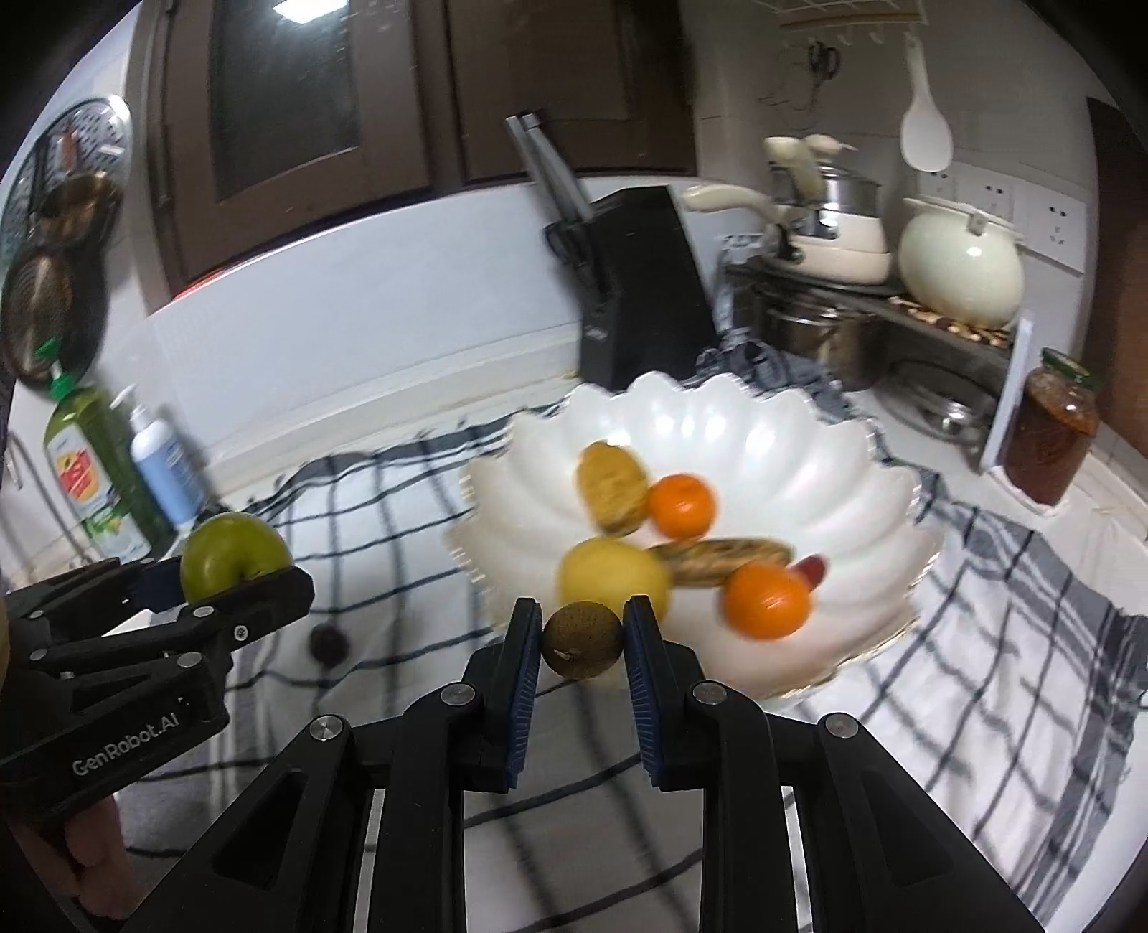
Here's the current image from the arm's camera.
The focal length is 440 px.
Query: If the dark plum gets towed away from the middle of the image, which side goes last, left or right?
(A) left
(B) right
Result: B
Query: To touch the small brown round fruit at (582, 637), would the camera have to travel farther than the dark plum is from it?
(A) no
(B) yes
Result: A
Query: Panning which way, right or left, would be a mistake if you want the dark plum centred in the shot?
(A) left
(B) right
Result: B
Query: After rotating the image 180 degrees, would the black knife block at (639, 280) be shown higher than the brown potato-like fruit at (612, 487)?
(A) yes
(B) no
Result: B
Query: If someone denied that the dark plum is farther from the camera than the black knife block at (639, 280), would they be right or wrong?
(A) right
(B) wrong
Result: A
